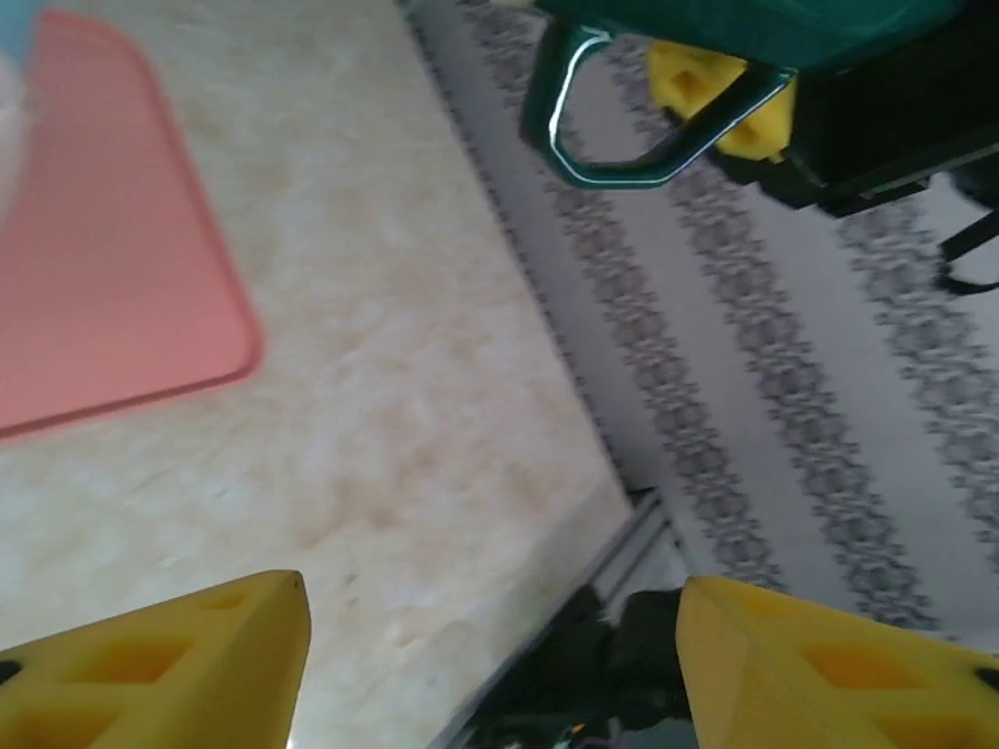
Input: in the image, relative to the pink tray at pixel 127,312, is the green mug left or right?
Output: right
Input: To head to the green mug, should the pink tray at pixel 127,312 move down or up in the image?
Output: up
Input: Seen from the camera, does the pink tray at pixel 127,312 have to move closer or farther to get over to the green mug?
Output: closer
